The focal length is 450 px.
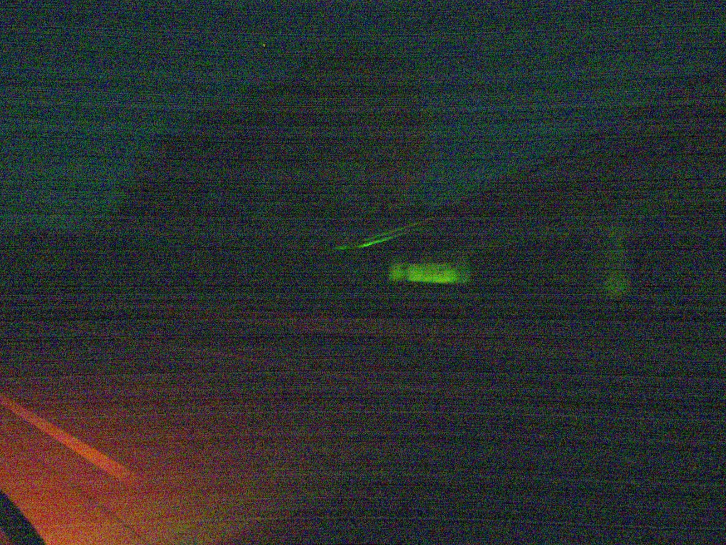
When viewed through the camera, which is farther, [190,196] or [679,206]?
[190,196]

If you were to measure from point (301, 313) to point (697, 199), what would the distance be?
1884cm

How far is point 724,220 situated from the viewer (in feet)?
247

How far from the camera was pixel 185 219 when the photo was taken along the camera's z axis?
35.0 meters

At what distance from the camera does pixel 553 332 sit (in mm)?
5728

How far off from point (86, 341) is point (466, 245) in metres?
26.1

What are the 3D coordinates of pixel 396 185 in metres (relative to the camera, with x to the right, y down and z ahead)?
(2.32, -5.86, 31.26)

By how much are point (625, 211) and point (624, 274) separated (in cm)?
311

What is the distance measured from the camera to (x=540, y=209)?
23.0 m

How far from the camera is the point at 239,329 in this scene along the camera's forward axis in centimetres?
1008

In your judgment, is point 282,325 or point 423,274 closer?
point 282,325

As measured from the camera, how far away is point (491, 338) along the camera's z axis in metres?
6.29

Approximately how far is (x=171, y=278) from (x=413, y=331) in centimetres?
5229

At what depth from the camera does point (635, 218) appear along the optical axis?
2388cm

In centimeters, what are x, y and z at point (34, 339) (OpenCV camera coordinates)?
(-802, 159, 1086)

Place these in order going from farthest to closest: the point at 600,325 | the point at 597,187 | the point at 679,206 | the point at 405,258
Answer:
the point at 405,258, the point at 679,206, the point at 597,187, the point at 600,325

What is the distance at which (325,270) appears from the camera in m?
36.1

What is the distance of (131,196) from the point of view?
47.1 metres

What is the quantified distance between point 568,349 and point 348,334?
3.73 meters

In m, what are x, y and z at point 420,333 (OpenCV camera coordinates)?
(0.89, 0.92, 7.03)

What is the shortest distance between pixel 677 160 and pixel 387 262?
86.3 ft

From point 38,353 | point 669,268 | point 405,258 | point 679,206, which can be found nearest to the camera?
point 38,353

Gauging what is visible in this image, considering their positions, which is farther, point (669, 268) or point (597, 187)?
point (669, 268)
